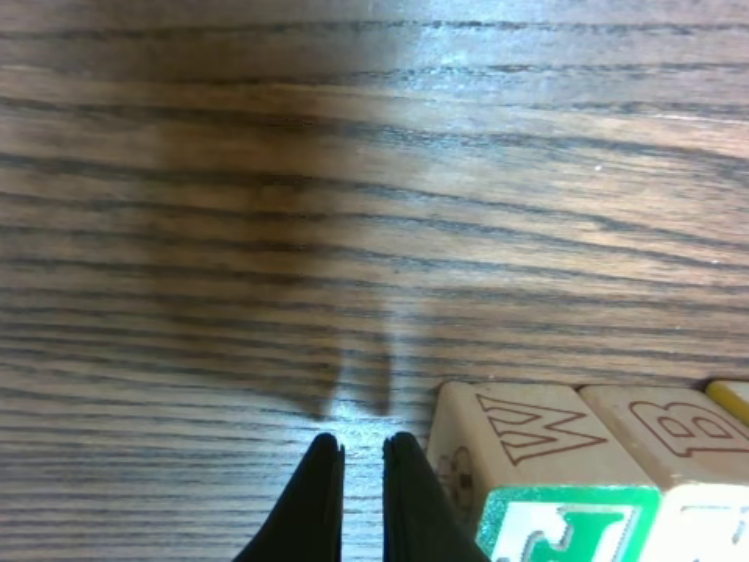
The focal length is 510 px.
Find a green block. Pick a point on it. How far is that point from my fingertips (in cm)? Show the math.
Where the fingertips would meet: at (353, 462), depth: about 9.5 cm
Green block: at (548, 523), depth: about 8.0 cm
Ahead = object depth - fingertip depth = 8.0 - 9.5 = -1.5 cm
Right of the fingertips: about 3.1 cm
Down from the fingertips: about 0.4 cm
Straight-line distance = sqrt(ahead^2 + right^2 + down^2) = sqrt((-1.5)^2 + 3.1^2 + 0.4^2) = 3.5 cm
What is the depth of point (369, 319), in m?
0.098
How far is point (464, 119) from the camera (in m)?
0.086
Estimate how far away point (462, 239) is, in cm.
9.4
